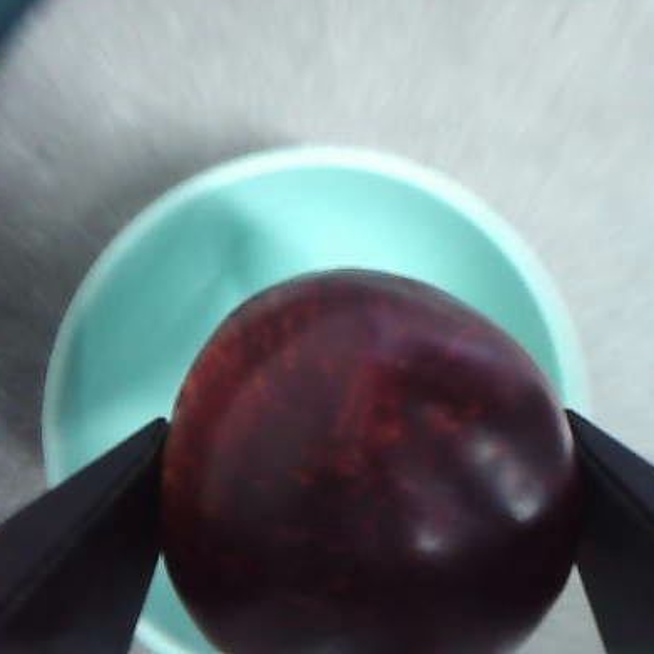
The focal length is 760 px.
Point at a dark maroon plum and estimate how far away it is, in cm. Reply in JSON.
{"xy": [372, 495], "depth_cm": 9.3}
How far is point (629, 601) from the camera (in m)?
0.094
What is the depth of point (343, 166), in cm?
19.1
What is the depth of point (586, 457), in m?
0.105
